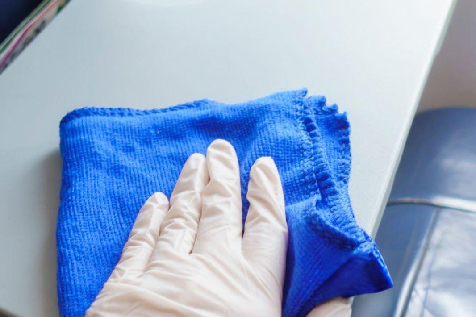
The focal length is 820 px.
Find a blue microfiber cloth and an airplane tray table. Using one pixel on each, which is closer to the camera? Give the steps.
Blue microfiber cloth: at (156, 164), depth: about 42.7 cm
Airplane tray table: at (183, 52), depth: about 49.2 cm
Depths: 42.7 < 49.2
Closer to the camera: blue microfiber cloth
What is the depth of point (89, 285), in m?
0.38
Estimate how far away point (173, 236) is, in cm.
40.0
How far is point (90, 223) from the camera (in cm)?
39.6
